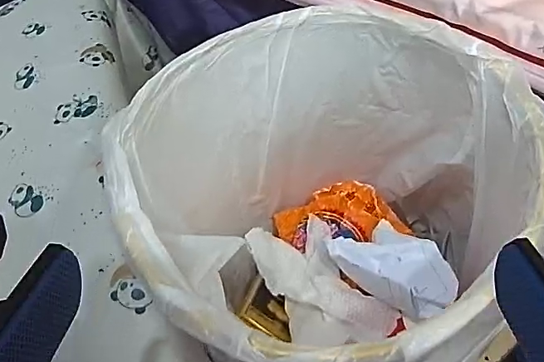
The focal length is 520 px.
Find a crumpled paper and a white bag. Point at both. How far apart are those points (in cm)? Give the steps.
Crumpled paper: pixel (394, 271), depth ≈ 31.8 cm
White bag: pixel (336, 31), depth ≈ 36.9 cm
Offset in the image plane ≈ 16.5 cm
Depth offset = 36.9 − 31.8 = 5.1 cm
Distance = √(offset in the image plane² + depth offset²) = √(16.5² + 5.1²) = 17.3 cm
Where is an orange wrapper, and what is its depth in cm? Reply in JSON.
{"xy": [336, 205], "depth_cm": 42.2}
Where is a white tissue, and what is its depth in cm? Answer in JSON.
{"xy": [311, 296], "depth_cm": 34.4}
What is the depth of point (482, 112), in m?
0.31
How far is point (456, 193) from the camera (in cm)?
38.1
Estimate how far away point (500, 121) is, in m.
0.29
